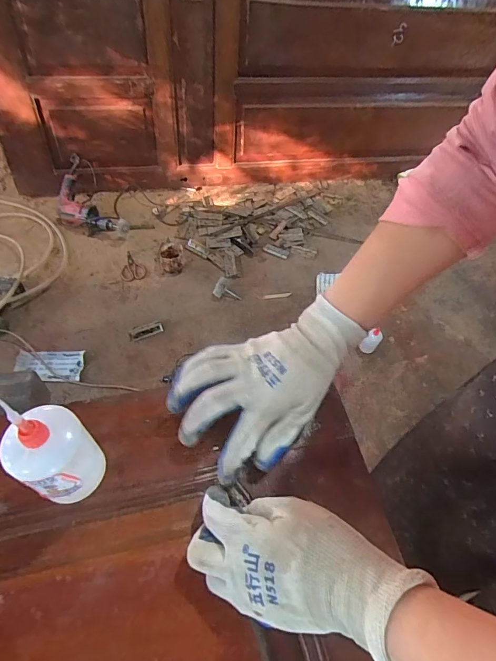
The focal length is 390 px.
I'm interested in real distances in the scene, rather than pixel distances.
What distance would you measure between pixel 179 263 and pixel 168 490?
3.882 feet

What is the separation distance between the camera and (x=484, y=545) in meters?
0.412

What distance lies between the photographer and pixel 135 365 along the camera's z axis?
1.254 m

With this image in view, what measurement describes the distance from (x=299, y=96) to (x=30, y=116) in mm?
1114

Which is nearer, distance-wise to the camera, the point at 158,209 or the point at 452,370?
the point at 452,370

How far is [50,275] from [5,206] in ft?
1.621

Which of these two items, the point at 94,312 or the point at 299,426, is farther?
the point at 94,312

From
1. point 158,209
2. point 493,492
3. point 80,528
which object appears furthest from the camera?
point 158,209

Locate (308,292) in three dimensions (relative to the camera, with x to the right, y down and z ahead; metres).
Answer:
(0.237, -0.151, 1.512)

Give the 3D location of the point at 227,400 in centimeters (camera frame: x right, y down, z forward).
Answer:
(-1.8, 5.9, 33.2)

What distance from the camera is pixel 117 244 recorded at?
5.215 feet

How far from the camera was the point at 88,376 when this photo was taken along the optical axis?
47.96 inches

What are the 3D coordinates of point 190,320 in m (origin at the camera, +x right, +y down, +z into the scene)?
(-0.204, -0.037, 1.378)

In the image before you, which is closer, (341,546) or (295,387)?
(341,546)

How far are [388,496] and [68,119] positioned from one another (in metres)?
1.744

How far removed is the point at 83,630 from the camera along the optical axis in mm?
292

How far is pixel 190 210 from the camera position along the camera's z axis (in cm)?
174.2

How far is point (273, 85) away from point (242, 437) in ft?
5.543

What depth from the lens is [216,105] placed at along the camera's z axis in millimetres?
1605

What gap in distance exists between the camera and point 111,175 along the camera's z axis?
173.3 centimetres

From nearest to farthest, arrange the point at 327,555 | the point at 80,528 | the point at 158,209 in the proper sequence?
1. the point at 327,555
2. the point at 80,528
3. the point at 158,209

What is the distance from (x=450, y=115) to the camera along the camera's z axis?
1.827 meters

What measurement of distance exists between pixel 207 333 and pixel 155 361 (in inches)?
8.00
